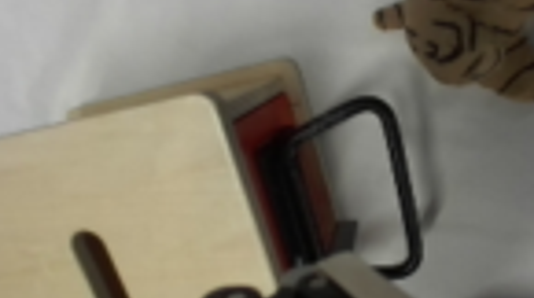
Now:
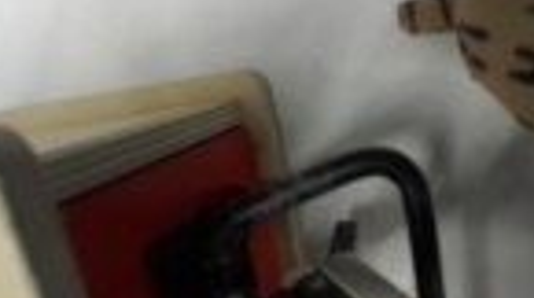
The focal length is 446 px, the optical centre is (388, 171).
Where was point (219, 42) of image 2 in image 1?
[264, 41]
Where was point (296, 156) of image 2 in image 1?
[317, 107]
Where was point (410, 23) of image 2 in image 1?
[381, 23]
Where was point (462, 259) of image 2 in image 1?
[423, 166]
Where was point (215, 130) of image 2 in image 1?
[272, 94]
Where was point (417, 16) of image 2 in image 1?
[385, 19]
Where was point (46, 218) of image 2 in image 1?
[232, 127]
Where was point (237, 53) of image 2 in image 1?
[276, 47]
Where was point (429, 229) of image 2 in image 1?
[398, 143]
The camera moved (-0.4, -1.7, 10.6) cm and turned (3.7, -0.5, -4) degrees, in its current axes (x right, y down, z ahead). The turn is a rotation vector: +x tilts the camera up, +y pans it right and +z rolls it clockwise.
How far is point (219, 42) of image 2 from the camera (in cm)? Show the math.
In image 1: (264, 41)
Lens distortion: small
Without the rotation = (264, 41) rotated by (-3.7, 0.5, 4) degrees = (278, 64)
Shift in x = 278 - 219 = 59 px
Pixels from centre = 278 - 388 = -110 px
Depth = (focal length * move right - pixels from centre * move ahead) / shift = (446 * (-0.4) - (-110) * 10.6) / 59 = (-178.4 - (-1166)) / 59 = 987.6 / 59 = 16.7 cm
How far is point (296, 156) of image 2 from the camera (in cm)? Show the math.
In image 1: (317, 107)
Lens distortion: small
Without the rotation = (317, 107) rotated by (-3.7, 0.5, 4) degrees = (325, 132)
Shift in x = 325 - 296 = 29 px
Pixels from centre = 325 - 388 = -63 px
Depth = (focal length * move right - pixels from centre * move ahead) / shift = (446 * (-0.4) - (-63) * 10.6) / 29 = (-178.4 - (-667.8)) / 29 = 489.4 / 29 = 16.9 cm
